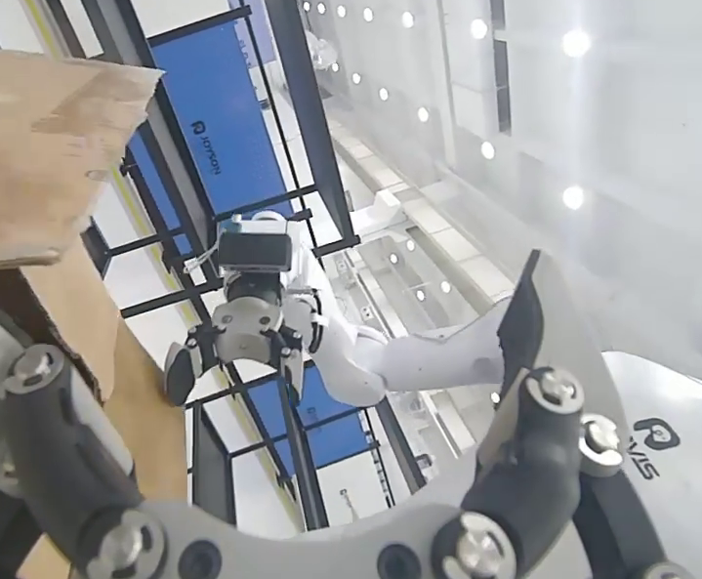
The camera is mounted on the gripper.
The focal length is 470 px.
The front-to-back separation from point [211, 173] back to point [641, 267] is 2.44 meters.
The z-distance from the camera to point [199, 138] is 2.72 meters.
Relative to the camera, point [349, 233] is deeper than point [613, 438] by 1.02 meters.
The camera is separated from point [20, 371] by 0.07 meters.
